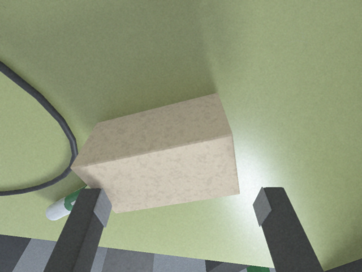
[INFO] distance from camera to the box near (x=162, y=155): 4 inches
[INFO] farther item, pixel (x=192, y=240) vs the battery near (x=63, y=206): pixel (x=192, y=240)
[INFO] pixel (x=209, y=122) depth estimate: 4 inches
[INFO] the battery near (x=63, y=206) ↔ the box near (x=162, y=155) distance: 6 inches
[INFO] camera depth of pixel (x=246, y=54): 4 inches
